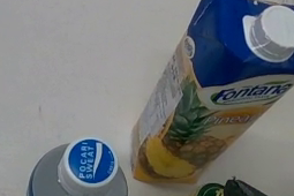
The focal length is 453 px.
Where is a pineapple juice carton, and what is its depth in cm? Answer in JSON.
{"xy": [229, 78], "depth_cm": 28.4}
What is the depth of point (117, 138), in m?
0.474
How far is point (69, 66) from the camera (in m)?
0.500
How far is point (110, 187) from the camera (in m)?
0.245
